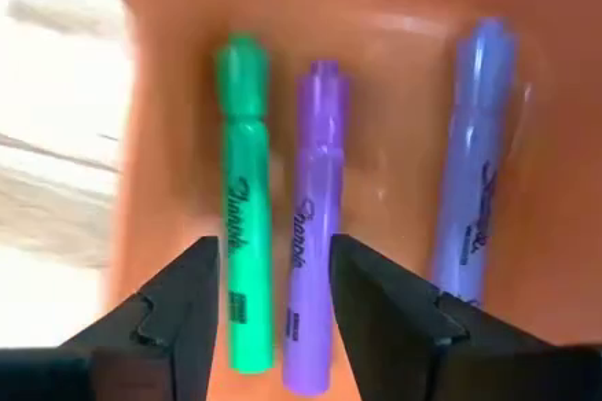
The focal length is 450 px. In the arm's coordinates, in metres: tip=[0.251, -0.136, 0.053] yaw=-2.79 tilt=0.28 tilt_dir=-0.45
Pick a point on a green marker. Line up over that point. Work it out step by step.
Green marker: at (245, 278)
Spot straight below the gripper: (293, 211)
Error right in the picture ~ -0.016 m
Error up in the picture ~ -0.024 m
Picture right, in the arm's axes = (cos(yaw), sin(yaw)) = (cos(-2.79), sin(-2.79)) = (-0.939, -0.344)
Picture up, in the arm's axes = (-sin(yaw), cos(yaw)) = (0.344, -0.939)
Move = error right * picture right + error up * picture up = -0.016 * (-0.939, -0.344) + (-0.024) * (0.344, -0.939) = (0.007, 0.028) m
Goal = tip + move = (0.251, -0.136) + (0.007, 0.028) = (0.258, -0.108) m
Length of the move = sqrt(0.007**2 + 0.028**2) = 0.029 m
Lined up before the move (within 0.02 m)? 0.029 >= 0.02, so no
